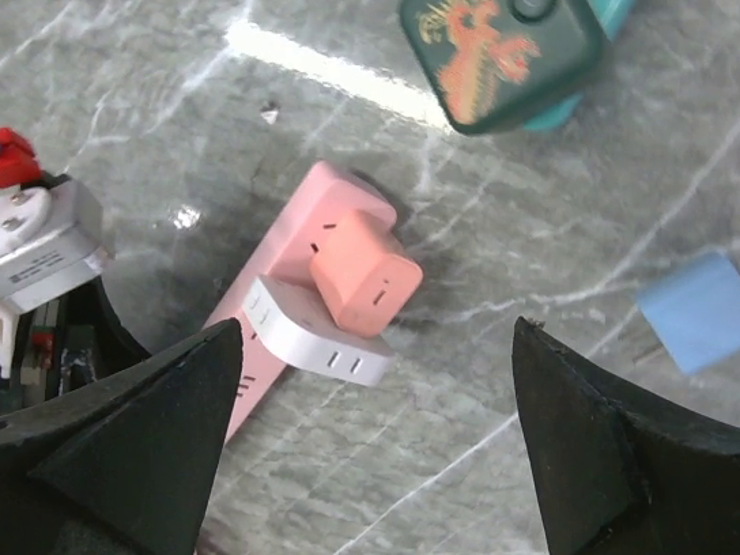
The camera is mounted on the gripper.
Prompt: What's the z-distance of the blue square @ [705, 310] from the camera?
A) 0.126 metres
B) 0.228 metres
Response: B

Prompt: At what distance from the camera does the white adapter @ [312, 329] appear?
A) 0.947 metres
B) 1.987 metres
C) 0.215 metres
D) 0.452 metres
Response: C

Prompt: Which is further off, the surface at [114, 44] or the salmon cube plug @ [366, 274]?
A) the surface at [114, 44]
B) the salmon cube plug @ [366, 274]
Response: A

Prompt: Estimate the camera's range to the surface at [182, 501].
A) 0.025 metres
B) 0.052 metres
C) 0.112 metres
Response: C

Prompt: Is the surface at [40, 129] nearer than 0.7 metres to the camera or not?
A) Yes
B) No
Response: A

